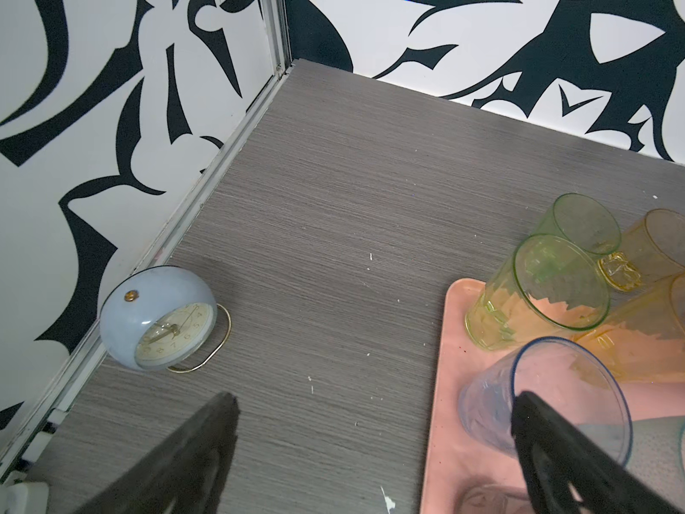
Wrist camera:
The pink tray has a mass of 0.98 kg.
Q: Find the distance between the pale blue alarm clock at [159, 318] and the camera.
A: Roughly 26.5 centimeters.
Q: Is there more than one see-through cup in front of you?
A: Yes, there are several see-through cups on the right.
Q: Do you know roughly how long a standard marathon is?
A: About 42.2 kilometres
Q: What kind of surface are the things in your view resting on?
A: A grey wood-grain surface
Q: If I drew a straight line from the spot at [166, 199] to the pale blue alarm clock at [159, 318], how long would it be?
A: Roughly 25.7 centimeters.
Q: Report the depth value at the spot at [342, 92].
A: Roughly 56.5 centimeters.
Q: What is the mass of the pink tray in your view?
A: 0.98 kg
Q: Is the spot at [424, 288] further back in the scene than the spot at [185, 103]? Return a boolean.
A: False
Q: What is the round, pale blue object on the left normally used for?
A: It is a clock, normally used for telling the time.
